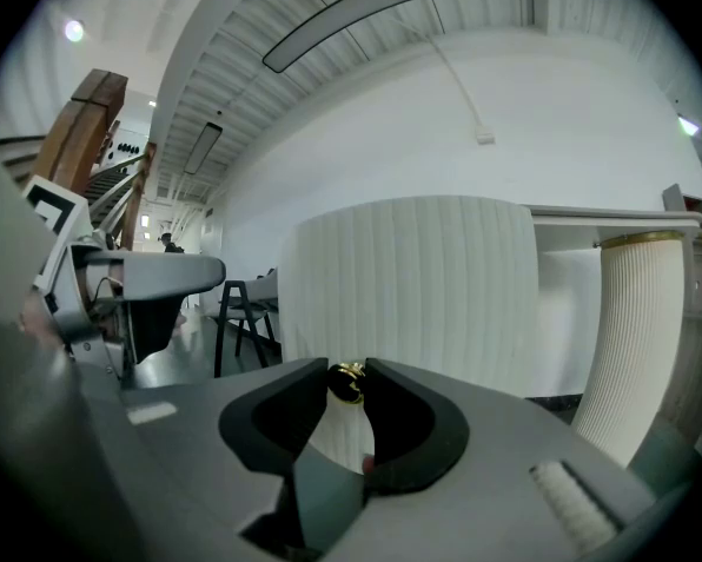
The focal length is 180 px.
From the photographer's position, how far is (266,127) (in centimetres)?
162.1

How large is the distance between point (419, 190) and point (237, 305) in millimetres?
1210

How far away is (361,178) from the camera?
37.38 inches

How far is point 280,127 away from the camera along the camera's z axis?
1.439 meters

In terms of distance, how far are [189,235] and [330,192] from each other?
4452mm

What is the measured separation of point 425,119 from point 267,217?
140.2cm

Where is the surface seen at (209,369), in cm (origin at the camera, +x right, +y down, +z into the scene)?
(-96.4, 61.7, 96.1)

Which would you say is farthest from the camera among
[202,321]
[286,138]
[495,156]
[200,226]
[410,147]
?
[200,226]

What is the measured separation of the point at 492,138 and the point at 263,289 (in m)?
1.407

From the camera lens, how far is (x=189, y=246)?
3238 mm

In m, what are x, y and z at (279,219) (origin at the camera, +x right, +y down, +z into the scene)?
(-0.585, -0.500, 1.349)

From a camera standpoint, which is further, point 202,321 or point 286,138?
point 202,321

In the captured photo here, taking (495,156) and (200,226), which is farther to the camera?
(200,226)

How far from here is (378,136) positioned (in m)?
0.878

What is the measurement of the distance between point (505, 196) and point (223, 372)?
1.828 m

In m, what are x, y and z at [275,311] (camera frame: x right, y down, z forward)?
(-0.486, 0.200, 1.083)

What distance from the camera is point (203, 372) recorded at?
902mm

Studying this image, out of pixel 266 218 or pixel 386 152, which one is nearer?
pixel 386 152

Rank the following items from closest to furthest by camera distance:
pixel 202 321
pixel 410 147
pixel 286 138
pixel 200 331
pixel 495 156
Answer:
pixel 495 156
pixel 410 147
pixel 286 138
pixel 200 331
pixel 202 321

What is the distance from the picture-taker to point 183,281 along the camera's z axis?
0.297 feet

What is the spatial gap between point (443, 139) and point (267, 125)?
6.847 feet

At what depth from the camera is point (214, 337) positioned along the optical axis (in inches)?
61.50

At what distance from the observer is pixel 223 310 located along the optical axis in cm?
83.9
